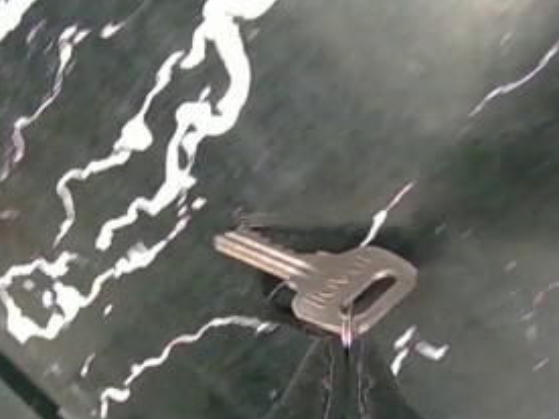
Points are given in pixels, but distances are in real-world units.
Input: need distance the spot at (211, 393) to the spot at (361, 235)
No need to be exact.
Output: The spot at (361, 235) lies at a distance from the spot at (211, 393) of about 8 centimeters.
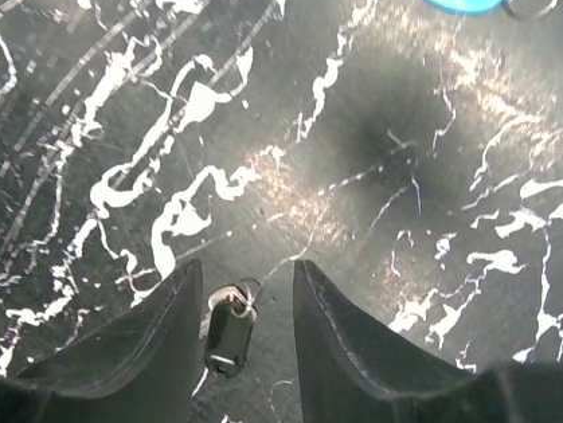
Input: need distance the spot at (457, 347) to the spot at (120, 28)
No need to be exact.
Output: The spot at (120, 28) lies at a distance from the spot at (457, 347) of about 23 centimeters.
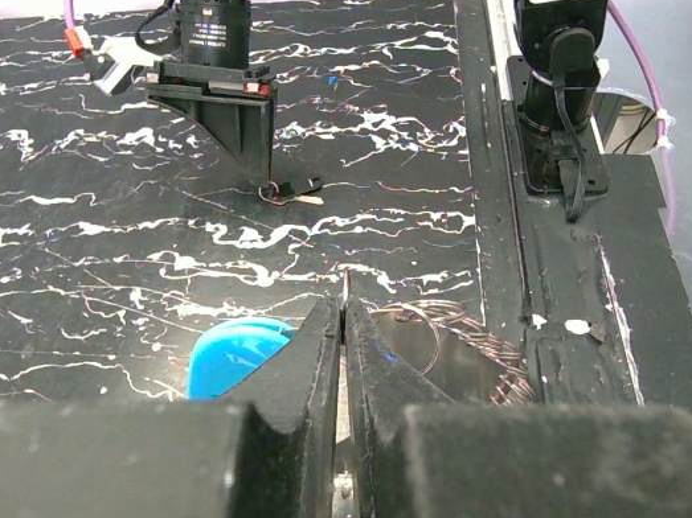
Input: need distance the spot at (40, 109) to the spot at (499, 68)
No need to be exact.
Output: The spot at (499, 68) lies at a distance from the spot at (40, 109) of about 54 centimeters.
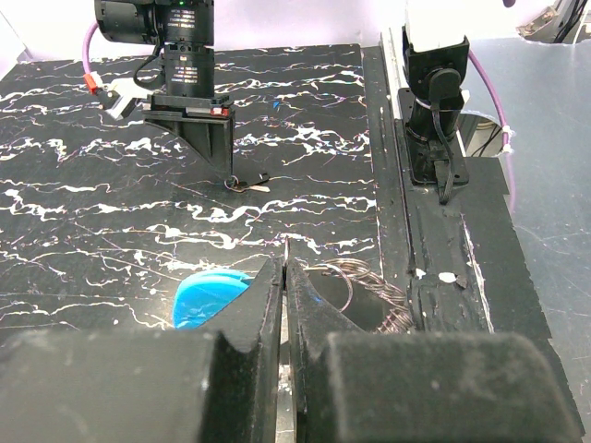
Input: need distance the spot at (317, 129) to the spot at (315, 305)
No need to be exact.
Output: The spot at (315, 305) lies at a distance from the spot at (317, 129) of about 48 centimeters.
